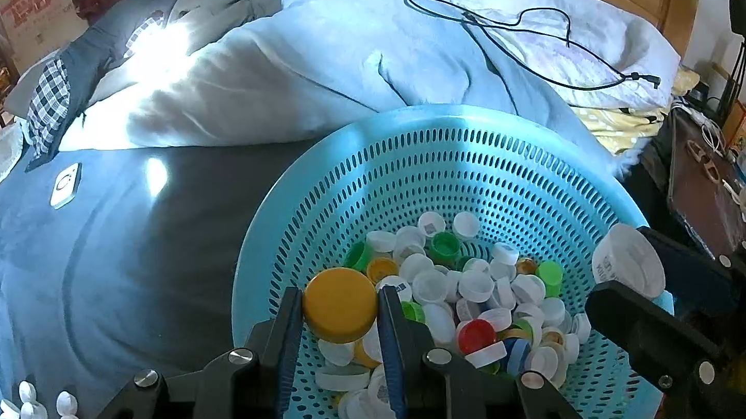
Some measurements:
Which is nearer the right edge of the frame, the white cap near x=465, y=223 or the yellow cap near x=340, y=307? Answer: the white cap
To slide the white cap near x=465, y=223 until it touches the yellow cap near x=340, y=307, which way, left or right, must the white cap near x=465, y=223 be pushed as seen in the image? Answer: left
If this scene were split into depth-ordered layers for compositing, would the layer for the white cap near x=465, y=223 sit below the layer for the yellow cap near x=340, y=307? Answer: yes
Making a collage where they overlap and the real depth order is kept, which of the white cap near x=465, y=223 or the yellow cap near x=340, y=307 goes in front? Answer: the yellow cap
